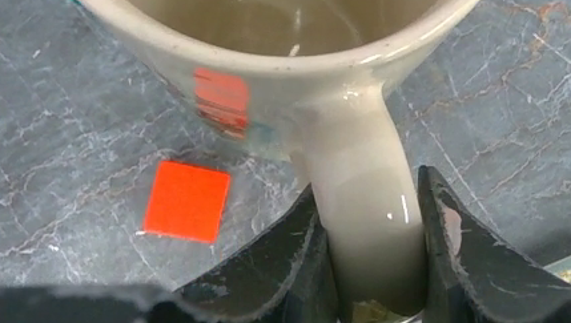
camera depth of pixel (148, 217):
0.21m
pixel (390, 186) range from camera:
0.10m
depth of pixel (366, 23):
0.20m
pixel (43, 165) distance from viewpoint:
0.23m
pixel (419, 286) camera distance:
0.11m
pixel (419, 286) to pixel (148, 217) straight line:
0.13m
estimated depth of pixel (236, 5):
0.20m
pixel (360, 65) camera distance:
0.09m
